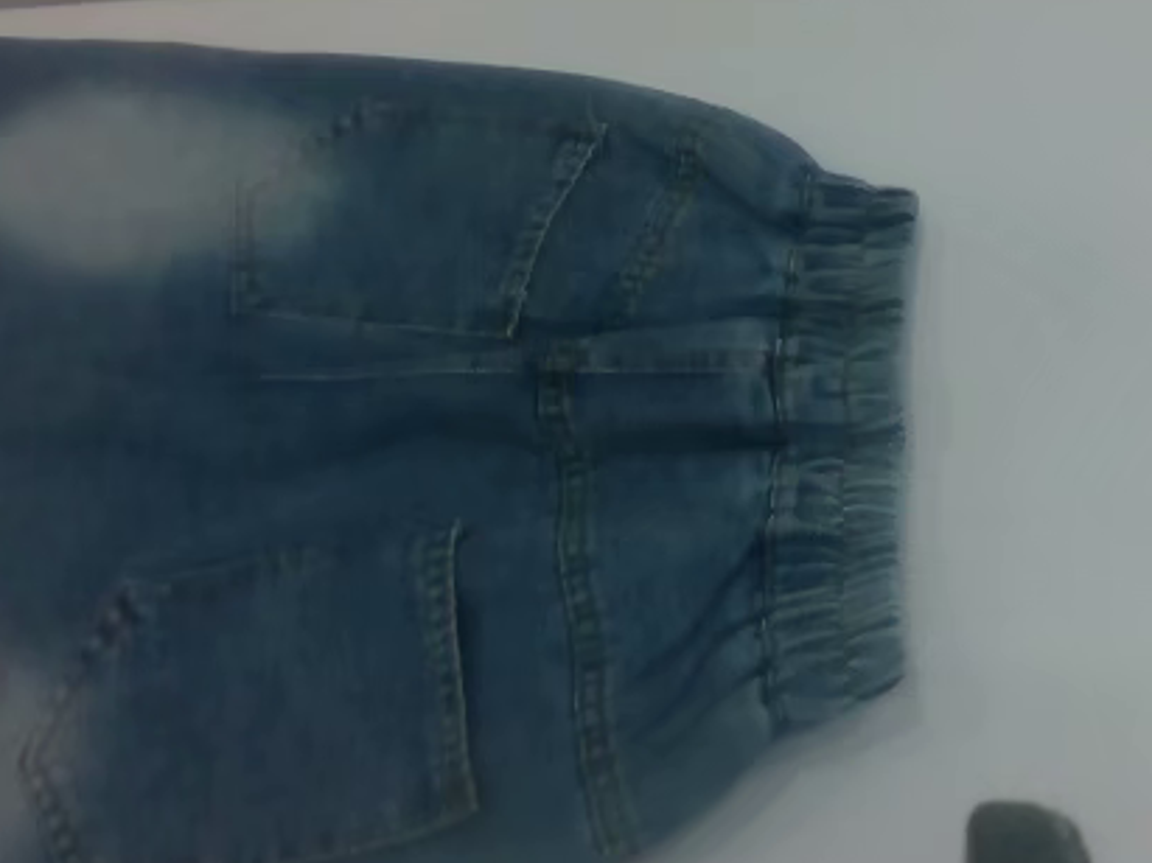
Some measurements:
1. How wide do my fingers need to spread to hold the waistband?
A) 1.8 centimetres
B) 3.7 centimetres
B)
